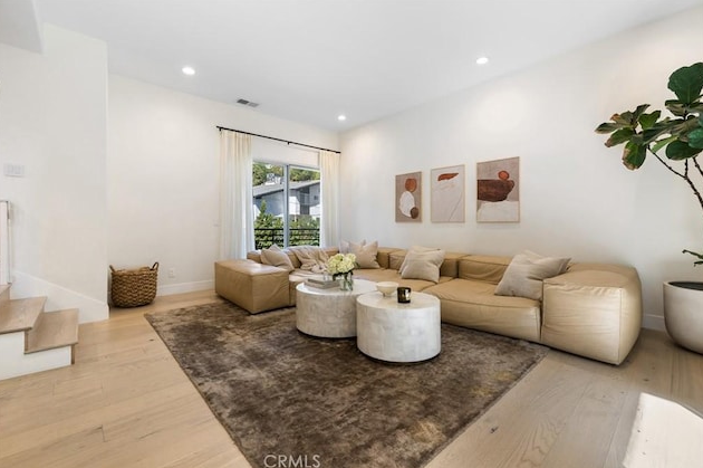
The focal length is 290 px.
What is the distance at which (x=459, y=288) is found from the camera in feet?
10.4

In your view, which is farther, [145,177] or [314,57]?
[145,177]

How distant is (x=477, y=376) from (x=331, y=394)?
0.99 metres

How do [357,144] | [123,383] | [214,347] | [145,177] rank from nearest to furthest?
[123,383]
[214,347]
[145,177]
[357,144]

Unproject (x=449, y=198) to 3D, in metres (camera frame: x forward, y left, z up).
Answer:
(4.29, -1.43, 0.52)

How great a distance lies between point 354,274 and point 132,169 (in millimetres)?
3308

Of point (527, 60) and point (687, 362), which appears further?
point (527, 60)

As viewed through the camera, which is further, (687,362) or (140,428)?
(687,362)

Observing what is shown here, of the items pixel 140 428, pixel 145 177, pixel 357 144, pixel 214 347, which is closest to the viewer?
pixel 140 428

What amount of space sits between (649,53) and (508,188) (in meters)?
1.70

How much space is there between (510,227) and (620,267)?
45.1 inches

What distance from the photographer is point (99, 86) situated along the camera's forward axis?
3102 mm

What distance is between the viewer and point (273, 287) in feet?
11.2

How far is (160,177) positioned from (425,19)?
12.6 feet

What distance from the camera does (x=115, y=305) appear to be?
356 centimetres

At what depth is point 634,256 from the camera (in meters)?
2.88

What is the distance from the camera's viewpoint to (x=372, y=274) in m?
4.13

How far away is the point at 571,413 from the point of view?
1.60 metres

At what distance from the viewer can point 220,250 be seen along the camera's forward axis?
459 cm

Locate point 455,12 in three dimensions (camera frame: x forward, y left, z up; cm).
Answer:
(261, -93, 197)

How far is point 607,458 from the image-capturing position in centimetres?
130

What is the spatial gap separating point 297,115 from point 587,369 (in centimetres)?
505

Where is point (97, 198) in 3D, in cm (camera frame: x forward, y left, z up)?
(311, 270, 38)
